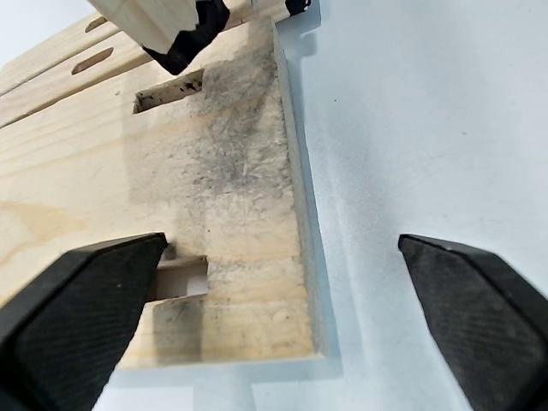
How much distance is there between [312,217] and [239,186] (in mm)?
39

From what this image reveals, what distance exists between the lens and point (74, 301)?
2.28 inches

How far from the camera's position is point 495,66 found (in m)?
0.119

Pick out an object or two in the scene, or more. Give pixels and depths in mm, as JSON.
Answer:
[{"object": "board", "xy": [205, 189], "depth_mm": 101}]

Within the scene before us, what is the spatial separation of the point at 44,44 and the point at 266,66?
18.8 cm

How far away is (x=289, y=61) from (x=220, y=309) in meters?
0.143

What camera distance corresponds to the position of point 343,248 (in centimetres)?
11.0

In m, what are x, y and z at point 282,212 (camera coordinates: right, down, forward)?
(0.001, -0.004, 0.089)

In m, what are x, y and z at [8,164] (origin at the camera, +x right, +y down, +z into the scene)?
(-0.149, -0.032, 0.141)

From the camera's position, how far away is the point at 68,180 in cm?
12.2

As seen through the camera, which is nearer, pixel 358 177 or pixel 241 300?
pixel 241 300

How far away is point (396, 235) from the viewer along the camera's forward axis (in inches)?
4.18

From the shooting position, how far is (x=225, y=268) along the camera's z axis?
8.9 cm

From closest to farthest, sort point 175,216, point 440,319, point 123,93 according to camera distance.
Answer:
point 440,319
point 175,216
point 123,93

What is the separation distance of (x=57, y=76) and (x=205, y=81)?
11.8 cm

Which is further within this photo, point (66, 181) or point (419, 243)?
point (66, 181)

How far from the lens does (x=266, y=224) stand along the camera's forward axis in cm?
8.9

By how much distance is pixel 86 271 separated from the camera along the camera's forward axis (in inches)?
2.40
